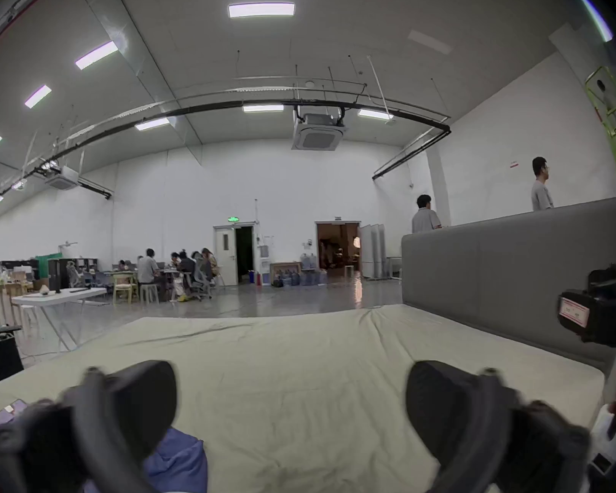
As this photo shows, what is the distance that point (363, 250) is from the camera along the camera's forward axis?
295.21 inches

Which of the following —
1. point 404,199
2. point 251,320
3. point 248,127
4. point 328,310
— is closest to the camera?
point 251,320

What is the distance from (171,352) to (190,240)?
7018mm

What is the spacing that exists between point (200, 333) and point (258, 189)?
6893mm

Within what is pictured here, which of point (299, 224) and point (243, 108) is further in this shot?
point (299, 224)

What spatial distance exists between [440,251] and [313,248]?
6404 mm

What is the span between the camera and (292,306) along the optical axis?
3.941 metres

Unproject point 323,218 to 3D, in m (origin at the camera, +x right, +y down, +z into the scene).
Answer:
(0.539, -0.996, 7.668)

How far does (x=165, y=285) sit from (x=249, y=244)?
3.607 meters

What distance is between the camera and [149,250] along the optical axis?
13.761 feet

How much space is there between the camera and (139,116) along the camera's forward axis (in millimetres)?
4200

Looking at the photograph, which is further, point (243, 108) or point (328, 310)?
point (243, 108)

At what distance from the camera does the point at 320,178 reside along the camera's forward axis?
25.423ft

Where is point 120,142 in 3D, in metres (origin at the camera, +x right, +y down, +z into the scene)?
(-6.599, -3.922, 5.209)

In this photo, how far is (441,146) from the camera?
7.083 meters

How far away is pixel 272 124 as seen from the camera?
259.01 inches

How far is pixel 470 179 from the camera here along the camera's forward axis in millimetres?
5956

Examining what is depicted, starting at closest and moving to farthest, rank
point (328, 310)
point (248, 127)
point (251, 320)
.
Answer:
1. point (251, 320)
2. point (328, 310)
3. point (248, 127)

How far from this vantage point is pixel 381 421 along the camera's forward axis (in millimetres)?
374

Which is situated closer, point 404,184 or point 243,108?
point 243,108

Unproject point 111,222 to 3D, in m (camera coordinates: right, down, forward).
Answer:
(-7.734, -1.105, 6.184)

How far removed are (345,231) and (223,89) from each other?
6509 mm

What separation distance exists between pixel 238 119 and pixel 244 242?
4296 millimetres
